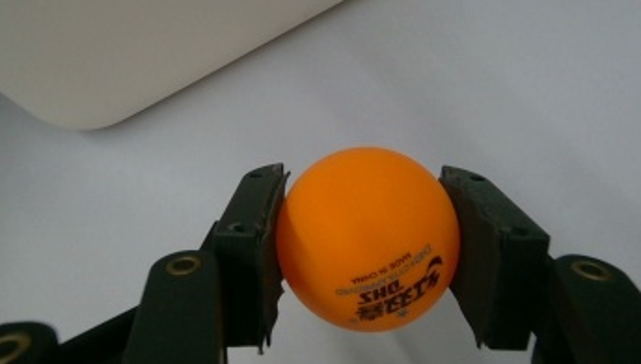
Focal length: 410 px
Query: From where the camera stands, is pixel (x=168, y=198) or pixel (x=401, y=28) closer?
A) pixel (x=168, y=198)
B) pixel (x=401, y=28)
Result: A)
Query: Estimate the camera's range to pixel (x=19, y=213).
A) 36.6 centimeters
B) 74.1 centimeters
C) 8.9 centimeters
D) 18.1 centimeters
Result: D)
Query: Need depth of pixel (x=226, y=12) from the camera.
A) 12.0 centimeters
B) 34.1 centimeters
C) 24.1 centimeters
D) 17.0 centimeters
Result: D)
